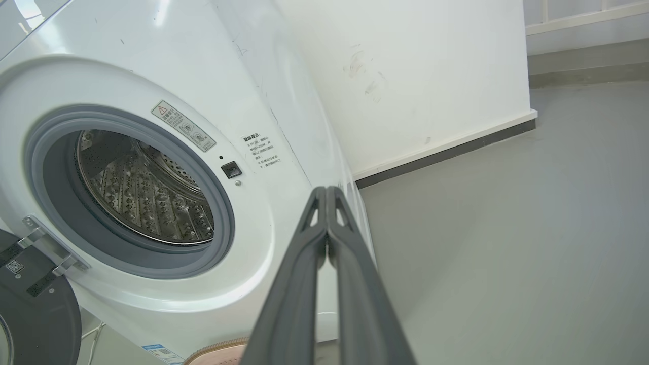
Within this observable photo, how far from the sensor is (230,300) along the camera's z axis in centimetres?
49.6

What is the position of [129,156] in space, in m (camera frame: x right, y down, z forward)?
(-0.554, -0.066, 0.698)

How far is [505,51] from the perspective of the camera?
2.581 ft

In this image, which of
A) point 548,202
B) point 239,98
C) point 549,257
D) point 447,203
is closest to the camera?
point 239,98

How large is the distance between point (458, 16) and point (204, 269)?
974 mm

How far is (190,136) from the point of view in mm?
338

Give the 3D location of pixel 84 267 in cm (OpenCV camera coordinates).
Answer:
(-48.2, 17.6, 48.3)

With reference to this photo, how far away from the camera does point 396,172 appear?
102.1 centimetres

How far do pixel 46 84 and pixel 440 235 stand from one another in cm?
85.0

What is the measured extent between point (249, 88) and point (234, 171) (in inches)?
5.08

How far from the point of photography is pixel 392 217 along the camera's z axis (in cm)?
85.4

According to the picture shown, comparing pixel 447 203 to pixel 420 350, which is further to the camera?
pixel 447 203

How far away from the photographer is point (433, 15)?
75.7cm

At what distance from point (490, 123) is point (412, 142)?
279 mm

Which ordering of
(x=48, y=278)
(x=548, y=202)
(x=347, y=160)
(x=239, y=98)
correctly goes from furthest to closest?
(x=347, y=160)
(x=548, y=202)
(x=48, y=278)
(x=239, y=98)

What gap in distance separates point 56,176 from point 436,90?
1.010 meters

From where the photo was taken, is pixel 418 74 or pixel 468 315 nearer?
pixel 468 315

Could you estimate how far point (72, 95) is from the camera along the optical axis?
310mm

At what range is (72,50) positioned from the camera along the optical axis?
0.874 ft

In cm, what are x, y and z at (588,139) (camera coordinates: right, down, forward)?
(83.2, -12.9, 74.7)

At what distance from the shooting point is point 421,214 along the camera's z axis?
808mm

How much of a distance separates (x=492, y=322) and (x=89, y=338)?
1.573 m

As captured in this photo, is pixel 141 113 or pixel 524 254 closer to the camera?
pixel 141 113
